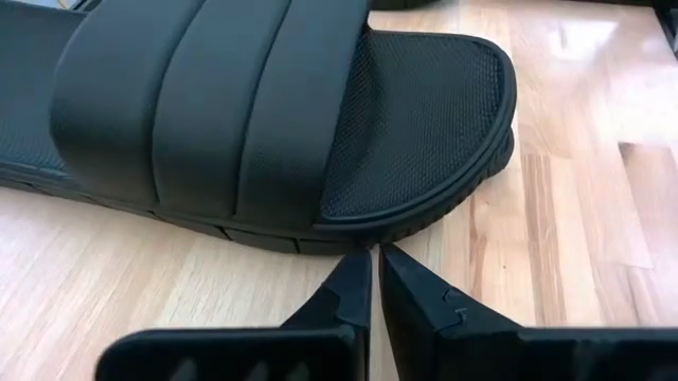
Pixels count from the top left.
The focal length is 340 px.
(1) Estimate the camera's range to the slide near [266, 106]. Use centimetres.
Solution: 9.7cm
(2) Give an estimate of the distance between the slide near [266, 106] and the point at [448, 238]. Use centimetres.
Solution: 22.4cm
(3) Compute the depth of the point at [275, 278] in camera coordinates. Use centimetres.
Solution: 26.2cm
